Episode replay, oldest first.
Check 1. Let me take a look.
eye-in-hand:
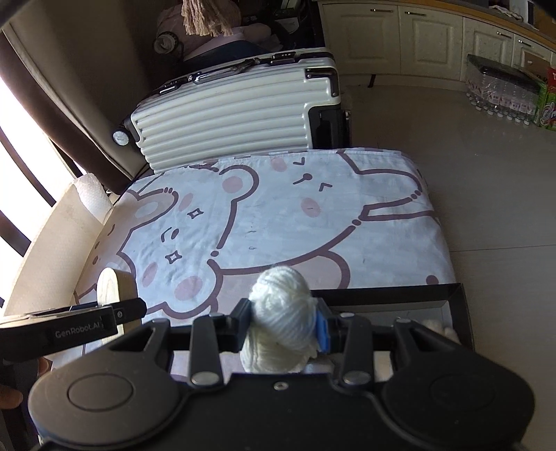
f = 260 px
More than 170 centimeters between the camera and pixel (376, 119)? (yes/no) No.
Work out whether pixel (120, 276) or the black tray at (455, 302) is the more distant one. black tray at (455, 302)
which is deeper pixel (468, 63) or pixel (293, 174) pixel (468, 63)
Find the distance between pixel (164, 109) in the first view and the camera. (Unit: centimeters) 46.3
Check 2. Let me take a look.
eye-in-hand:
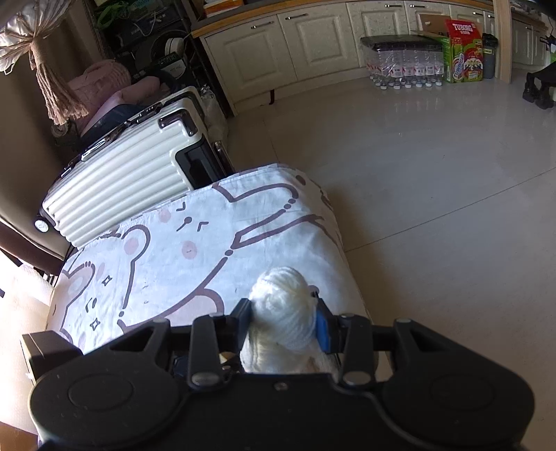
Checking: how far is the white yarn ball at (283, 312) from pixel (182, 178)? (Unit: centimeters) 47.8
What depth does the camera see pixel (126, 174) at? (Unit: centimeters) 46.6
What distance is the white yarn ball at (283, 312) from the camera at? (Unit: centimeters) 11.9
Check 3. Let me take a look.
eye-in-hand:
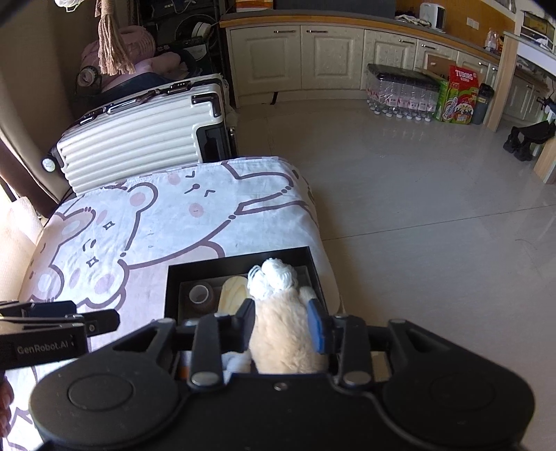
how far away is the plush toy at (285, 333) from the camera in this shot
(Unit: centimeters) 26.7
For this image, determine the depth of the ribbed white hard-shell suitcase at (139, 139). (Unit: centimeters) 51.9
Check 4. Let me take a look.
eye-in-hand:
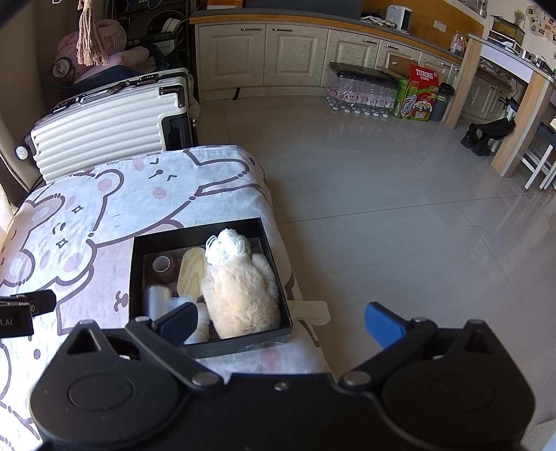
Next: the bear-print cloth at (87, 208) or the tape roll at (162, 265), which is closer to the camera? tape roll
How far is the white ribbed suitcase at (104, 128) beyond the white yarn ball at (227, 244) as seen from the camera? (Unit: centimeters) 12.7
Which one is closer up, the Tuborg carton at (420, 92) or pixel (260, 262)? pixel (260, 262)
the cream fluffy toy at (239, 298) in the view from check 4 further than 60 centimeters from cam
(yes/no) No.
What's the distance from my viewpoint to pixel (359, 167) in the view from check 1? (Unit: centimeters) 46.7
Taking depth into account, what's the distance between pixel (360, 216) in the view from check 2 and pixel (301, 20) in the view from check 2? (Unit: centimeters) 103.0
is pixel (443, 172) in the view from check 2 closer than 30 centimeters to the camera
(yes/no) No.
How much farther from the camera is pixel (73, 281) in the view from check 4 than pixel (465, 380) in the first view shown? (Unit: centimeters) 30.5
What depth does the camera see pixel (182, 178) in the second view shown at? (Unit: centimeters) 51.2
